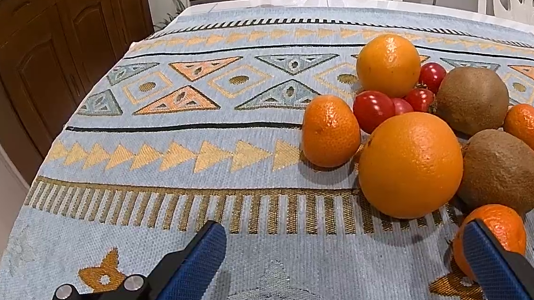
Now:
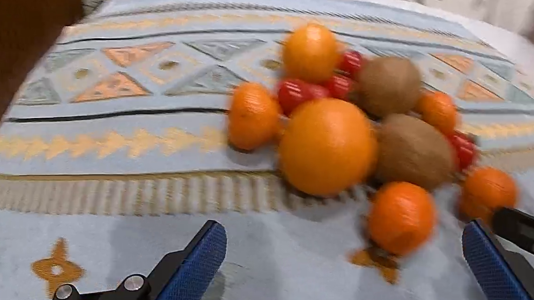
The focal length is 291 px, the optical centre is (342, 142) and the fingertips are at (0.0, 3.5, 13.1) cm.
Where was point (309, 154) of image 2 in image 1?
[392, 171]
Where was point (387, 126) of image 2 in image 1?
[474, 141]
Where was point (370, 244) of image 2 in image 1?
[454, 272]
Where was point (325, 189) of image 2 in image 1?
[409, 210]
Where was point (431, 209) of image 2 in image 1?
[521, 233]
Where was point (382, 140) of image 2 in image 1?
[469, 155]
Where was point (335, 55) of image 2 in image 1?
[415, 66]
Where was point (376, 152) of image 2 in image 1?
[462, 169]
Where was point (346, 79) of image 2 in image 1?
[426, 92]
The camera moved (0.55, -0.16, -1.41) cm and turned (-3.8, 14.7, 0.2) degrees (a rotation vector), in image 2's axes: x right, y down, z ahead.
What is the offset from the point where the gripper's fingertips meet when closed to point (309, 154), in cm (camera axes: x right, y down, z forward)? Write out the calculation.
Match in image 1: (392, 171)
Lens distortion: small
Without the rotation = (392, 171) rotated by (3.8, -14.7, -0.2) degrees = (317, 151)
Disparity in x = 317 − 309 = 8 px, too small to triangulate
Depth by eye ≈ 15.2 cm
Right of the camera = (x − centre x) × depth / focal length = (309 − 342) × 15.2 / 291 = -1.7 cm
Down from the camera = (y − centre y) × depth / focal length = (154 − 142) × 15.2 / 291 = 0.6 cm
From the fingertips = (right, down, depth) − fingertips = (-1.7, 0.6, 15.2) − (0.0, 3.5, 13.1) = (-1.7, -2.9, 2.1) cm
Is that point where the fingertips would close? no
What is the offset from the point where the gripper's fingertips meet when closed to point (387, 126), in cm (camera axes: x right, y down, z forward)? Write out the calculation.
Match in image 1: (474, 141)
Lens distortion: small
Without the rotation = (474, 141) rotated by (3.8, -14.7, -0.2) degrees = (392, 122)
Disparity in x = 392 − 387 = 5 px, too small to triangulate
Depth by eye ≈ 18.1 cm
Right of the camera = (x − centre x) × depth / focal length = (387 − 342) × 18.1 / 291 = 2.8 cm
Down from the camera = (y − centre y) × depth / focal length = (126 − 142) × 18.1 / 291 = -1.0 cm
From the fingertips = (right, down, depth) − fingertips = (2.8, -1.0, 18.1) − (0.0, 3.5, 13.1) = (2.8, -4.5, 5.0) cm
Is that point where the fingertips would close? no
